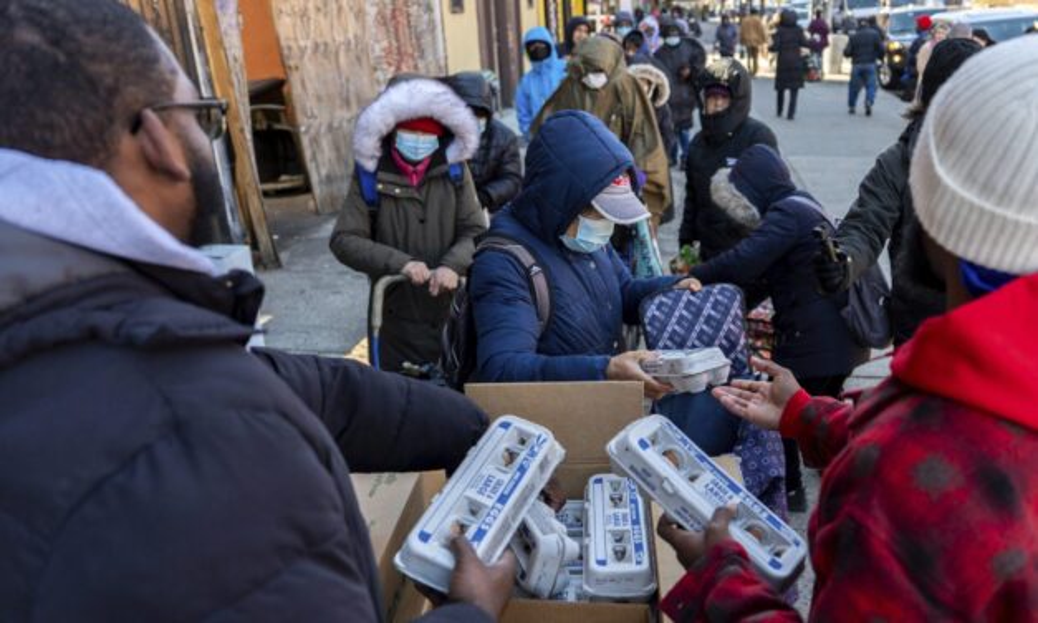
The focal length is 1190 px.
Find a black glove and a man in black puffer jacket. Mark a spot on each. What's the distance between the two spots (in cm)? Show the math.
Black glove: at (831, 267), depth ~ 320.9 cm
Man in black puffer jacket: at (894, 216), depth ~ 330.0 cm
Gap in the image plane ~ 24.6 cm
Depth gap = 330.0 - 320.9 = 9.1 cm
Total distance = sqrt(gap in the image plane**2 + depth gap**2) = sqrt(24.6**2 + 9.1**2) = 26.2 cm
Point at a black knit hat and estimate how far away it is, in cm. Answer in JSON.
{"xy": [944, 65], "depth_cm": 330.4}
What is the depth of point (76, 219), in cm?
173.2
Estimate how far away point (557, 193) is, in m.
2.82
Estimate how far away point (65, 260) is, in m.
1.73
